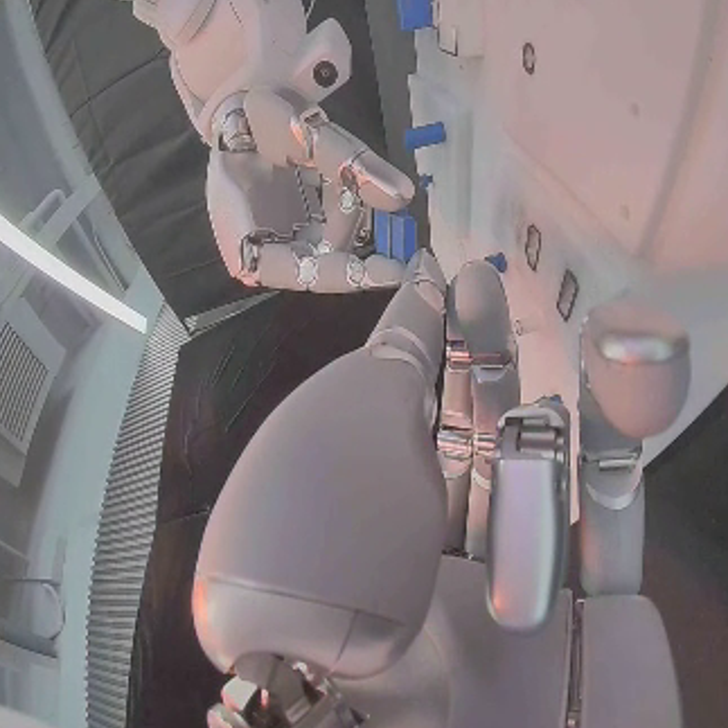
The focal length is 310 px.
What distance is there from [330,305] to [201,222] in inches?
22.50

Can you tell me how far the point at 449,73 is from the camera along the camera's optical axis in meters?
0.205

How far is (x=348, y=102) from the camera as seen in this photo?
810 millimetres

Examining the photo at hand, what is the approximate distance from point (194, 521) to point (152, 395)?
2.368 ft

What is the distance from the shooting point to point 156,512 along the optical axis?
40.62 inches

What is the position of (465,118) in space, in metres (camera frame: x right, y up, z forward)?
(0.072, 0.152, 0.197)

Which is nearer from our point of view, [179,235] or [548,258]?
[548,258]

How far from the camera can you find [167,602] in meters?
0.829

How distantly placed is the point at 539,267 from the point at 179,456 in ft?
4.340

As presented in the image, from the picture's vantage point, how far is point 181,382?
1314 mm

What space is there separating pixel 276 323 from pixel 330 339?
0.945 feet

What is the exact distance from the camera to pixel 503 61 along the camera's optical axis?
12.8 centimetres

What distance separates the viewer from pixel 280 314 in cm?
124.0

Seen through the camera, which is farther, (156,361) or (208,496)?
(156,361)

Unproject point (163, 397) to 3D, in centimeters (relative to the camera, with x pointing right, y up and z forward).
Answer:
(-97.3, -12.2, 132.8)

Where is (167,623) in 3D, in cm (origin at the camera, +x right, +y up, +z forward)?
(-68.6, -67.7, 79.2)

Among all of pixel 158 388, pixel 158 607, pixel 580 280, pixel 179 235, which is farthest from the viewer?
pixel 158 388

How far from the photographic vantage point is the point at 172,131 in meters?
0.819

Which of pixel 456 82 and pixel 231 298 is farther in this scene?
pixel 231 298

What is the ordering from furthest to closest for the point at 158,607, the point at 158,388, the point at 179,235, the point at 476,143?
1. the point at 158,388
2. the point at 179,235
3. the point at 158,607
4. the point at 476,143

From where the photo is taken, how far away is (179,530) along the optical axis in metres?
0.949

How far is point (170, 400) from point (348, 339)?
0.912 meters

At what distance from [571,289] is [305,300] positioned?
3.780 ft
